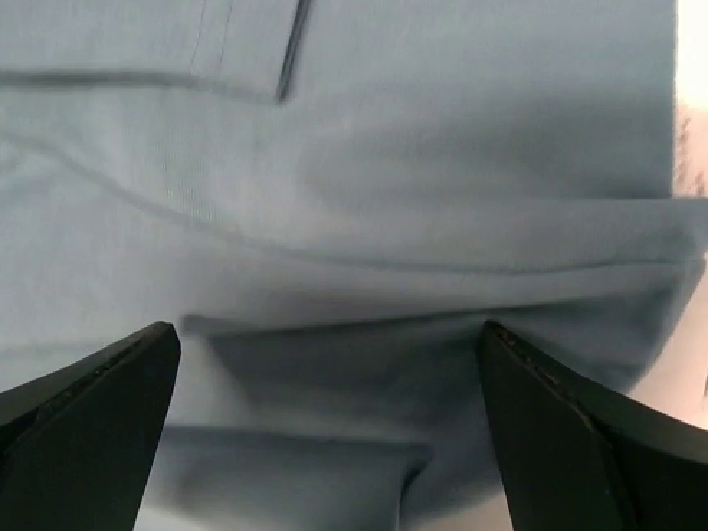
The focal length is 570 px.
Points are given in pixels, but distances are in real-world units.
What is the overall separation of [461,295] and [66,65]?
0.134m

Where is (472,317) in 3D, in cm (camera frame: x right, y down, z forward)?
(3.2, 1.4, 15.4)

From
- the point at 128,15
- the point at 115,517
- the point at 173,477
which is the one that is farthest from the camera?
the point at 173,477

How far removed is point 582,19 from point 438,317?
82 millimetres

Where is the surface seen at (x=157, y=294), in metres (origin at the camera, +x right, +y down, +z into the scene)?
(-0.061, 0.009, 0.176)

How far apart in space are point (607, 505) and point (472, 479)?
91 millimetres

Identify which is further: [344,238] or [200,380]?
[200,380]

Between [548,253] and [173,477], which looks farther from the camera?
[173,477]

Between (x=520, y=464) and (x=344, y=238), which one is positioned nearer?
(x=520, y=464)

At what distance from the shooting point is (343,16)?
0.149 meters

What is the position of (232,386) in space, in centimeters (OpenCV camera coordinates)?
(-3.9, 3.9, 18.0)

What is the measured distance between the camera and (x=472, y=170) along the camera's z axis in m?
0.144

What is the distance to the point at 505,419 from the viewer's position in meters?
0.128

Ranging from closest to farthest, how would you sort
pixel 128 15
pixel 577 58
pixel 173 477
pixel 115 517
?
pixel 115 517 < pixel 577 58 < pixel 128 15 < pixel 173 477

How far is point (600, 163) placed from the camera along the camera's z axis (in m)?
0.138

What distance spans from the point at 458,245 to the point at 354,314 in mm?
36

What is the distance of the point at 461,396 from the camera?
16.3cm

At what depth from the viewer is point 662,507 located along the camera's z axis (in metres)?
0.064

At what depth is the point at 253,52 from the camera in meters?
0.155

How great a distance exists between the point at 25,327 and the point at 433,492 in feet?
0.476

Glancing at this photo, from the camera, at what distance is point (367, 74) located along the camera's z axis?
0.483 ft

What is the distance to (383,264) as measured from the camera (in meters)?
0.153

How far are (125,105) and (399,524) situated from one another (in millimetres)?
155
